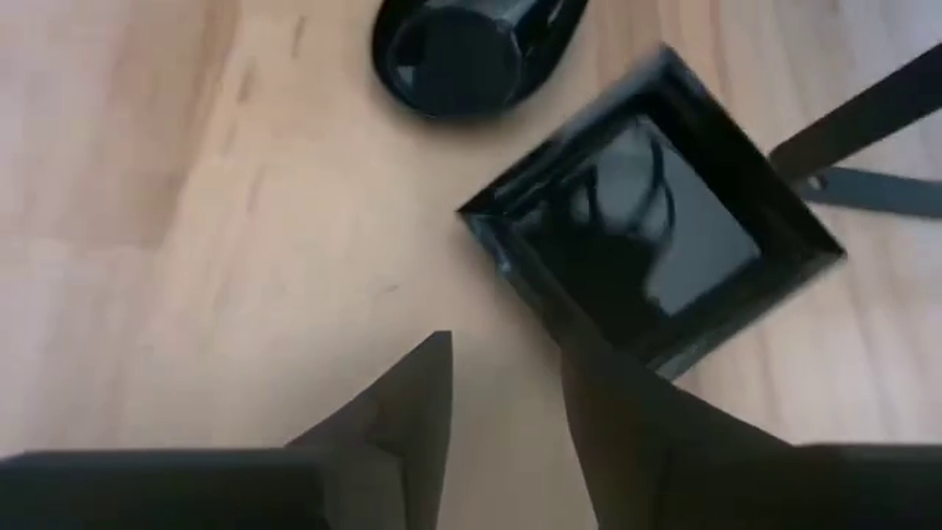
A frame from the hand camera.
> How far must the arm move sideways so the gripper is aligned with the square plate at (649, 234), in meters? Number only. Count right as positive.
+0.033
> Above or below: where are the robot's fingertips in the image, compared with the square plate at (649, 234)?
below
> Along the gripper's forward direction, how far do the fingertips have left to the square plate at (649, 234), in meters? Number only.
0.015
